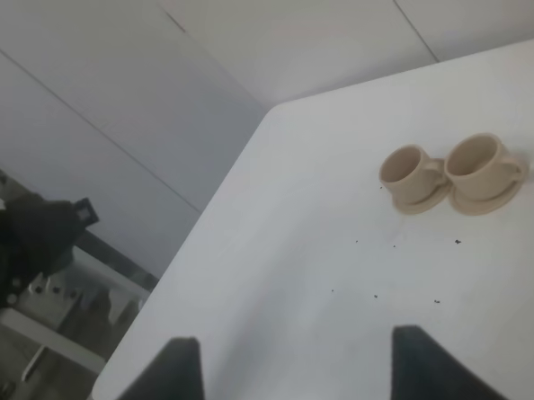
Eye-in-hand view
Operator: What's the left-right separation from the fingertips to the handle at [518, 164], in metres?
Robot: Right 0.230 metres
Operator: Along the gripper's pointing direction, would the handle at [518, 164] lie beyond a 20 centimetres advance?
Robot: Yes
